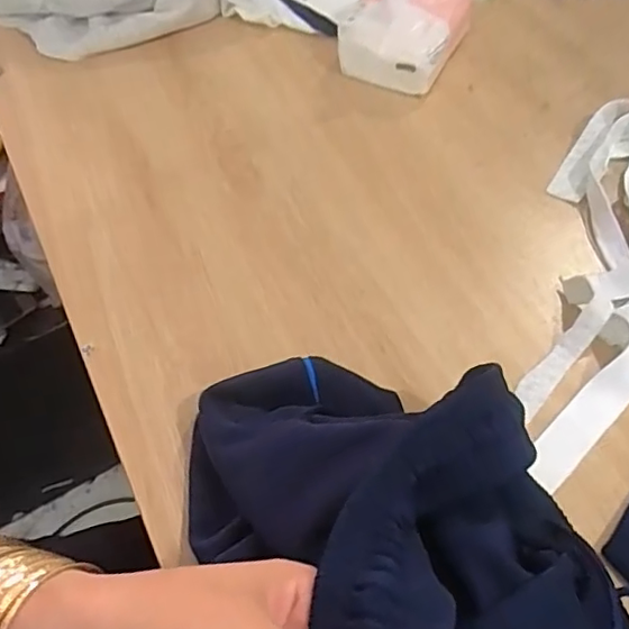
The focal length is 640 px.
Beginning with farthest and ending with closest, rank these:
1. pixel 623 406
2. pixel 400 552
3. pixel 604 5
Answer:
pixel 604 5
pixel 623 406
pixel 400 552

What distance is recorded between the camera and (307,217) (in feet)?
1.644

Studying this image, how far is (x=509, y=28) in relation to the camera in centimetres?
64.0

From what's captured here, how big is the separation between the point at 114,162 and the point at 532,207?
34.8cm

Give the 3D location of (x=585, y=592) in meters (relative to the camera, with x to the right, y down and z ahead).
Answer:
(0.128, 0.131, 0.298)

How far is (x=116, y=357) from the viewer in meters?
0.445

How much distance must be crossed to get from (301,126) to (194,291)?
19.0 centimetres

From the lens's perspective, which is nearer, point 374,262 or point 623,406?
point 623,406

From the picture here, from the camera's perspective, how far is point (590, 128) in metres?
0.536

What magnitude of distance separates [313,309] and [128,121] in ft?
0.877

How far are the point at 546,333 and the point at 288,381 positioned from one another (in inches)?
7.22

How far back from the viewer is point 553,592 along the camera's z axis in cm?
26.0

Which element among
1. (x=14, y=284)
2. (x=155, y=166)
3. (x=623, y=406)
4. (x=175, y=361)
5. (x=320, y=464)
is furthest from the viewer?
(x=14, y=284)

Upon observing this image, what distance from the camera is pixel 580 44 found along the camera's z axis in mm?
624

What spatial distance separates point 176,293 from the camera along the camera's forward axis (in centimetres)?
47.3

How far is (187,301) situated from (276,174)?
0.138 metres

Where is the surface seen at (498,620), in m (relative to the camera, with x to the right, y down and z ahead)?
(0.072, 0.120, 0.248)

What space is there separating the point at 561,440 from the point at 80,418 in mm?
576

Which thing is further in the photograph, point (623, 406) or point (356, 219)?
point (356, 219)

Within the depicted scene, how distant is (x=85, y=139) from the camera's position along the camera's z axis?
0.574 metres

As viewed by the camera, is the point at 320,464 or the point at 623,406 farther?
the point at 623,406

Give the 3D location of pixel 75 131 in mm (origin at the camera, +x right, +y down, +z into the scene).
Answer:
(-211, -161, 579)

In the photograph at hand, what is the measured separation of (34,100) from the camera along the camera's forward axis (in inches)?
23.98
